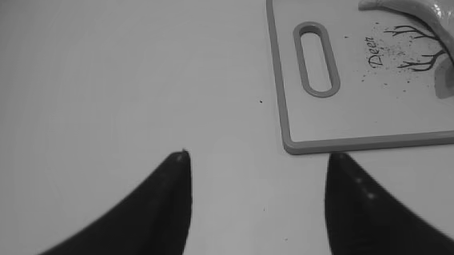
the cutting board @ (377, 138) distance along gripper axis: 9.0 in
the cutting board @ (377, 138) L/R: right
